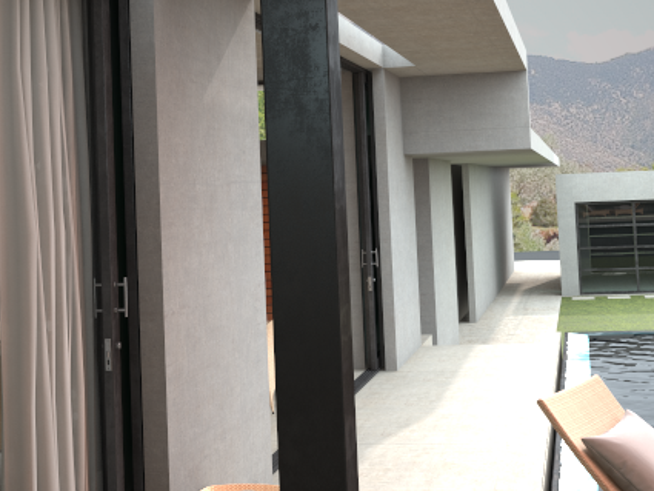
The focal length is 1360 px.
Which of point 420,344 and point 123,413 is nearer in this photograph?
point 123,413

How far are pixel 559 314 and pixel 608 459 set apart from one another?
2198 cm

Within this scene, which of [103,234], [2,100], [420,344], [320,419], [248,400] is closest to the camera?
[320,419]

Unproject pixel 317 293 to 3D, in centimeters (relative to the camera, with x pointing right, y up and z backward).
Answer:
(-2, -8, -246)

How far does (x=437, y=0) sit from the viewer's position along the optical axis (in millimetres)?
9485

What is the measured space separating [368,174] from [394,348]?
1.88 metres

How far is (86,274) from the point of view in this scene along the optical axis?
667 centimetres

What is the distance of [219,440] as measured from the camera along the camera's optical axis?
766cm

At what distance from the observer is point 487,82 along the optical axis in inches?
628

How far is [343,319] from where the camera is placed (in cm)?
250

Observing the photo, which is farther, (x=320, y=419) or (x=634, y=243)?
(x=634, y=243)

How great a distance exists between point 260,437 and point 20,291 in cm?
293

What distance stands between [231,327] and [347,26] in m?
5.12

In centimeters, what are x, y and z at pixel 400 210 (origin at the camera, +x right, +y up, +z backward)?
(85, 41, -1571)

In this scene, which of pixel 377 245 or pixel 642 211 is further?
pixel 642 211

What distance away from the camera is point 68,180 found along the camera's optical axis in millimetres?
6485

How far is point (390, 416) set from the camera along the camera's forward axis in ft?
39.4

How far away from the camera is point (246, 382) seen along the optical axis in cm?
831

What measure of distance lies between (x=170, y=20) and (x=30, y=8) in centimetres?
93

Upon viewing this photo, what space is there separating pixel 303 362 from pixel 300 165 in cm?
35

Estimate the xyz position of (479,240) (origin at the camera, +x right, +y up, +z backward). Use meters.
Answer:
(3.06, 0.11, -27.61)

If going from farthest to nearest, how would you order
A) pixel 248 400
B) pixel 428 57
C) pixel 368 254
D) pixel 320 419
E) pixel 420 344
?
pixel 420 344, pixel 368 254, pixel 428 57, pixel 248 400, pixel 320 419

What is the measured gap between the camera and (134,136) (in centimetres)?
669
